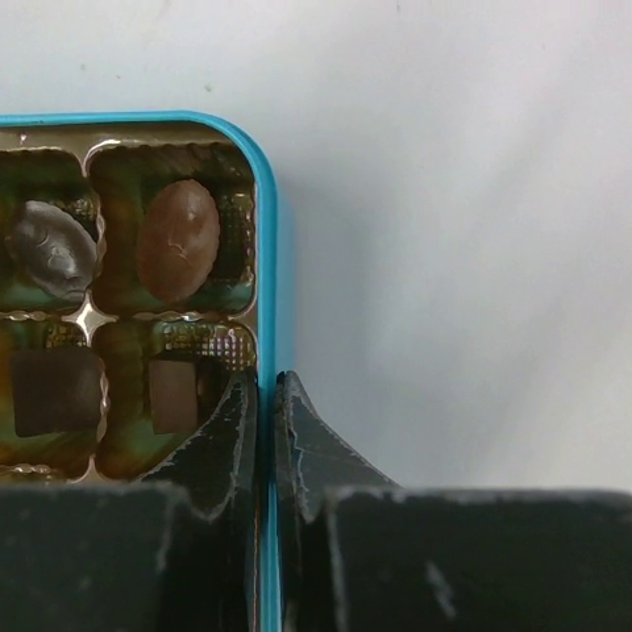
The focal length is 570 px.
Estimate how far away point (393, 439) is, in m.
0.195
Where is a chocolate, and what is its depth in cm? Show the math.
Location: (177, 237)
Endpoints: (160, 299), (197, 182)
Size in the image = sqrt((197 - 160)^2 + (299 - 182)^2) = 123 px
Actual size ≈ 3.4 cm
Distance = focal length * actual size / size in the image = 570 * 3.4 / 123 = 15.8 cm
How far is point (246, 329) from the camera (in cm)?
16.5
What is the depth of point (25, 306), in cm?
17.3
